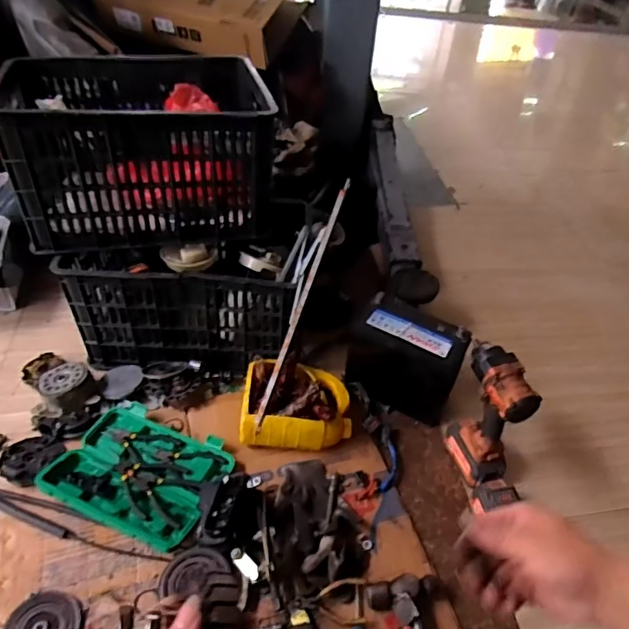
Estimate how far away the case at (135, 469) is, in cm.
95.1
